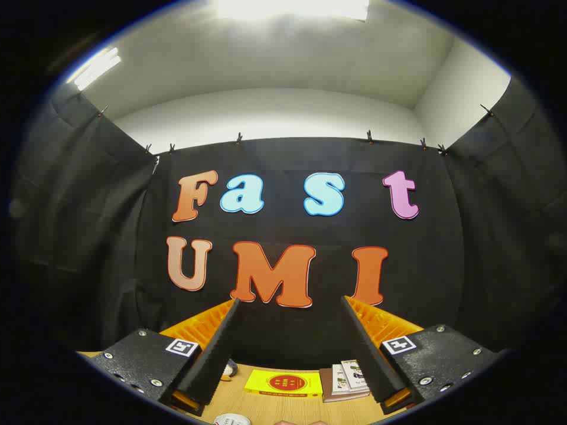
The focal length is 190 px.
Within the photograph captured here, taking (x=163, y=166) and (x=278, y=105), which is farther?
(x=278, y=105)

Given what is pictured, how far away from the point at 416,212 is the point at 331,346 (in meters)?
0.790

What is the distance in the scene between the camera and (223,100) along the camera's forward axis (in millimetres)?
1871

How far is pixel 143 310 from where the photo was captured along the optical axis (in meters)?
0.768

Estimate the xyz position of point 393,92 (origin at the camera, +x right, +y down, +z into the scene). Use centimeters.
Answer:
(138.8, -180.2, 172.3)

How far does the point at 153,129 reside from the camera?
5.894 feet

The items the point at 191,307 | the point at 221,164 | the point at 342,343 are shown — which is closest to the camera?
the point at 342,343

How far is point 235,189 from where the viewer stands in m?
0.945

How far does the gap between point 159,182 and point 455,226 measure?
68.87 inches

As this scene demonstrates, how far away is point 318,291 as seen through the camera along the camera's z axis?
0.702m

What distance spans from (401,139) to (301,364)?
2257 millimetres

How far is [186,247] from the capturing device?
0.879m

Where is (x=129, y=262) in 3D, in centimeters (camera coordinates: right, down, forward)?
(-90.6, 32.3, 83.1)

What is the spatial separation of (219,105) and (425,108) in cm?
257.3

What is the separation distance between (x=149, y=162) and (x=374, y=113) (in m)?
2.250

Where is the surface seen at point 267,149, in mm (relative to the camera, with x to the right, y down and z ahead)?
(-92, -399, 1020)

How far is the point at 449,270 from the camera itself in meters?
0.619

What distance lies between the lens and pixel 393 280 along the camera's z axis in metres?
0.665

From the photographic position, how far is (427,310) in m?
0.575

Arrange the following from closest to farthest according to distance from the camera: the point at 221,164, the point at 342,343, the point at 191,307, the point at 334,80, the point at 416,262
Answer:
the point at 342,343
the point at 416,262
the point at 191,307
the point at 221,164
the point at 334,80

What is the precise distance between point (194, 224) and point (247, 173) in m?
0.408

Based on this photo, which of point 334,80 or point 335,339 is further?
point 334,80

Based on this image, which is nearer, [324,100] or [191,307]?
[191,307]
